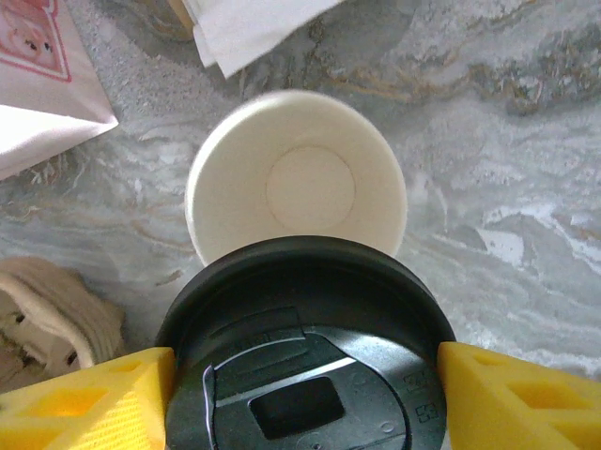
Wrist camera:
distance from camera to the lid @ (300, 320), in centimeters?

7.9 cm

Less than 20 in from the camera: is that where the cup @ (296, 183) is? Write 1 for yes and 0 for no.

1

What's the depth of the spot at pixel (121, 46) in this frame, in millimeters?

250 mm

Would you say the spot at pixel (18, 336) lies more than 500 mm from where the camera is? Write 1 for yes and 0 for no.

0

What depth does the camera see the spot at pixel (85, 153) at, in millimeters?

263 mm

